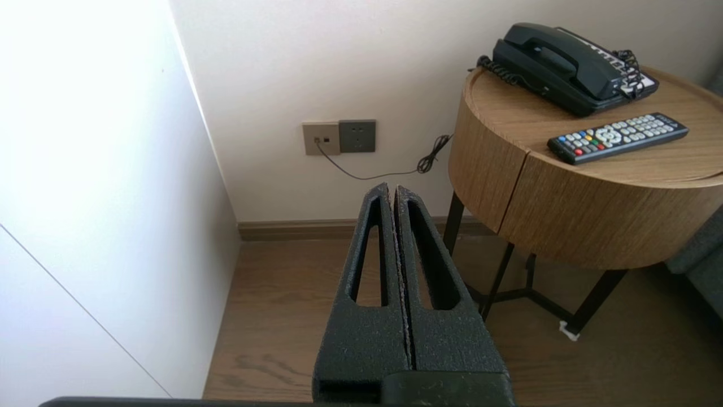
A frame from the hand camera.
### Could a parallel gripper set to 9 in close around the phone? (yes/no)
yes

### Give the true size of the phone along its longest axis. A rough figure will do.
9 in

